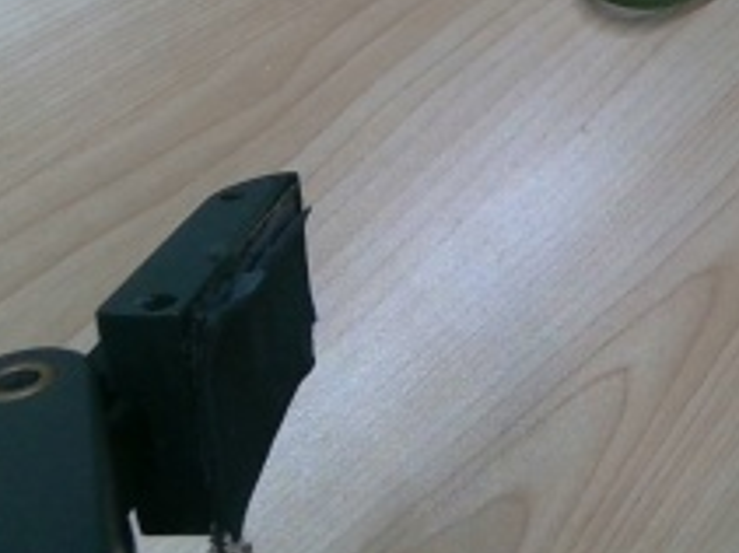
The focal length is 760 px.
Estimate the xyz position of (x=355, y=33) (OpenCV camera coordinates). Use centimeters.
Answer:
(-0.4, -7.2, 22.7)

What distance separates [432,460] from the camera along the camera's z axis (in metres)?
0.169

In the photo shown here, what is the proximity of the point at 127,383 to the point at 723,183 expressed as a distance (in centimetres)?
17.5

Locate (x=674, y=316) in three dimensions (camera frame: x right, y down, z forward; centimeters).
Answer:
(7.6, 1.0, 18.2)

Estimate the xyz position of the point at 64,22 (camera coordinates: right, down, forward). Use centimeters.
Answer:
(-8.5, -7.2, 22.8)

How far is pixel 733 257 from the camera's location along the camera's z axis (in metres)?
0.190

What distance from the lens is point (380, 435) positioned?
0.172 metres

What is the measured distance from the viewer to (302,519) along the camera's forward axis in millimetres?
165

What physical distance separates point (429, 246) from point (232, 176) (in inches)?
2.13

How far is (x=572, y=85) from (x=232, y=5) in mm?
104

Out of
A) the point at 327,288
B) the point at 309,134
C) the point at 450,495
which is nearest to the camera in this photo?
the point at 450,495

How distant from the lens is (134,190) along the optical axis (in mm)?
202

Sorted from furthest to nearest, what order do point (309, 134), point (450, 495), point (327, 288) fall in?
1. point (309, 134)
2. point (327, 288)
3. point (450, 495)

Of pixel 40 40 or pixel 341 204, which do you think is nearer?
pixel 341 204

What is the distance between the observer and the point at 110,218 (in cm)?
19.9

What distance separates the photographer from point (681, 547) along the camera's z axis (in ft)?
0.517

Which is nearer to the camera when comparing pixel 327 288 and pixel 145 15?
pixel 327 288

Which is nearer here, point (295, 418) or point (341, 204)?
point (295, 418)

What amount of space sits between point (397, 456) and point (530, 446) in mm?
30

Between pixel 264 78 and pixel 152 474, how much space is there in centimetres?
15.6

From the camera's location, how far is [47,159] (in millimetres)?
207

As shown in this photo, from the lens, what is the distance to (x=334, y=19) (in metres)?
0.229

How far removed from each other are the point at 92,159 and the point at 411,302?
9.0cm
